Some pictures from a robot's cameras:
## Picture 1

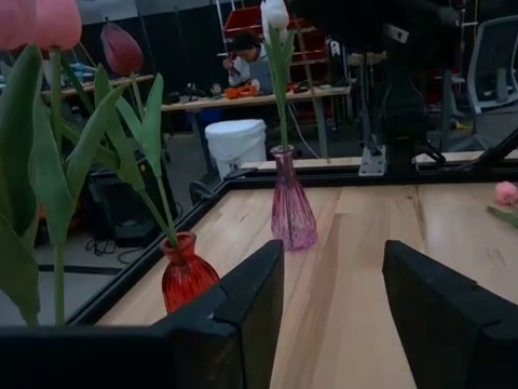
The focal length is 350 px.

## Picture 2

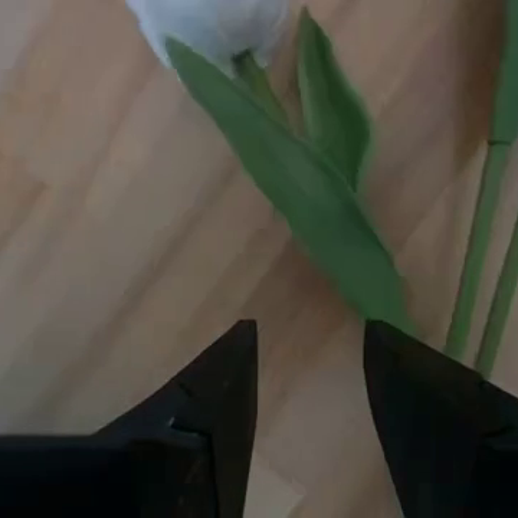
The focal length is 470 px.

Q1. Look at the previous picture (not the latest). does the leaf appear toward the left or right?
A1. left

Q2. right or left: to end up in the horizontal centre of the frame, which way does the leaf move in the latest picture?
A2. left

